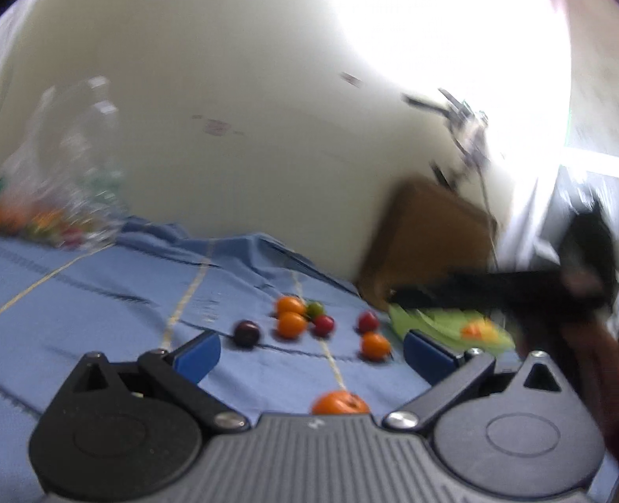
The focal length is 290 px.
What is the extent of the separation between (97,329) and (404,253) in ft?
1.80

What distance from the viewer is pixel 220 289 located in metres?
0.36

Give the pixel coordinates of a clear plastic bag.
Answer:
(60, 190)

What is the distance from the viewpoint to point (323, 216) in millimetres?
543

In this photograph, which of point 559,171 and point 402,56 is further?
point 559,171

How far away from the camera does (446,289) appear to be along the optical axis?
18.8 centimetres

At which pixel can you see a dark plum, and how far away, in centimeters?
[245,332], 25.0 centimeters

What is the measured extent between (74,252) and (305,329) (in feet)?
1.01

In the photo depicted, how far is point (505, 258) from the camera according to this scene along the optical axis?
0.67 meters

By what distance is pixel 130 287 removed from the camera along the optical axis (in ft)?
0.87

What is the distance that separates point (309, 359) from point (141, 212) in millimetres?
384

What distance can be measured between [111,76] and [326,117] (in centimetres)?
40.5

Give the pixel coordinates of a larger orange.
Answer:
[339, 404]

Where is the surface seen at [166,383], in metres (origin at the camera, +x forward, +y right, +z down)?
(0.071, -0.042, 0.037)

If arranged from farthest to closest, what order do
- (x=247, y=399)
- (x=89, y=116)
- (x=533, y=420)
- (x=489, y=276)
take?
(x=89, y=116), (x=247, y=399), (x=489, y=276), (x=533, y=420)

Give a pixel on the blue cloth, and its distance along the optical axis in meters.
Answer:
[111, 293], 0.243 meters

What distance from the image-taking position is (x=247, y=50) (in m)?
0.41

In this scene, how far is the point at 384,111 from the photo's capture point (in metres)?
0.51

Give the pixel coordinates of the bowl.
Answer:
(446,325)

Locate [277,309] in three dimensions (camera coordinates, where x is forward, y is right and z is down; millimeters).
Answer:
(333, -38, 66)

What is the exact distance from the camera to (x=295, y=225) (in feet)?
1.75

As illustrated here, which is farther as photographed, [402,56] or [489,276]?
[402,56]
